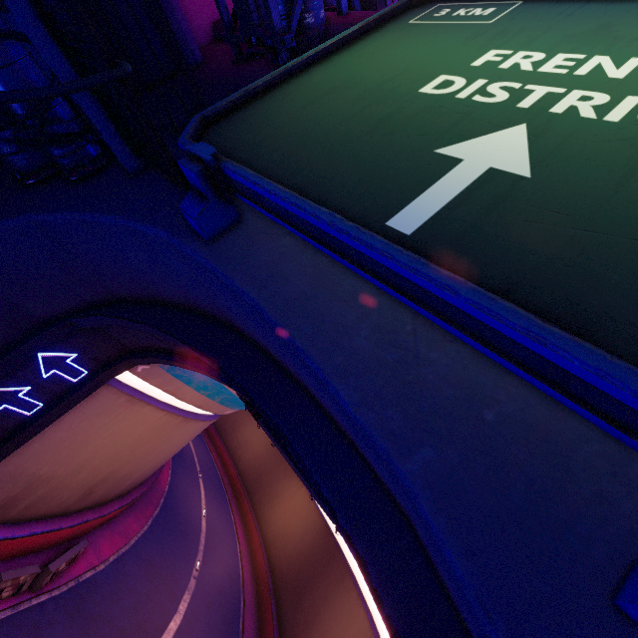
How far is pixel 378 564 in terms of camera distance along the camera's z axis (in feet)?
12.7

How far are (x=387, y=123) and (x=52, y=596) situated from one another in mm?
19875

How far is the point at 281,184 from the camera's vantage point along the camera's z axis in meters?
3.28

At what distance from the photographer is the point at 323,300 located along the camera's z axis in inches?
123

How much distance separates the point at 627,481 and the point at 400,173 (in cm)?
271

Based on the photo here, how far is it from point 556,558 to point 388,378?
1355mm

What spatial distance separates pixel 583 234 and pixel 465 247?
72 centimetres

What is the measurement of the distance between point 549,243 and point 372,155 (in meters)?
1.89

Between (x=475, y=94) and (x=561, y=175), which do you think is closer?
(x=561, y=175)

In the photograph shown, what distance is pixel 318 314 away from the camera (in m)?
3.03

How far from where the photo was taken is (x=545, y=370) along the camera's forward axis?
1742 mm

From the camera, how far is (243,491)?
3897 cm

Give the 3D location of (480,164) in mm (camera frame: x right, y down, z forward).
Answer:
(1387, -1318, 2730)

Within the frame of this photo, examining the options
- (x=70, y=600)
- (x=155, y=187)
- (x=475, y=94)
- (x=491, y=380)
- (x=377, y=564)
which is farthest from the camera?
(x=70, y=600)

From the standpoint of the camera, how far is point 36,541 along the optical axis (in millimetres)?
12836

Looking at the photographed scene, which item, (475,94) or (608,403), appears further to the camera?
(475,94)

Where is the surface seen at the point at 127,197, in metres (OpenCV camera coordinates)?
(-3.26, -2.06, 5.42)

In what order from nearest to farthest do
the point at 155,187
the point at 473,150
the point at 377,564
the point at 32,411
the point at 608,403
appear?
the point at 608,403 < the point at 473,150 < the point at 377,564 < the point at 155,187 < the point at 32,411

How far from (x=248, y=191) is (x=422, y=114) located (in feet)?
6.78

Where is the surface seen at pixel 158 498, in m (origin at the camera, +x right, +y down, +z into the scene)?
(-12.22, 13.65, 24.20)

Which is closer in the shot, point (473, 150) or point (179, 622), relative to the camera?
point (473, 150)

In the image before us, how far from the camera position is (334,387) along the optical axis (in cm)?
256

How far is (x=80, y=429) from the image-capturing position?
11.3 meters
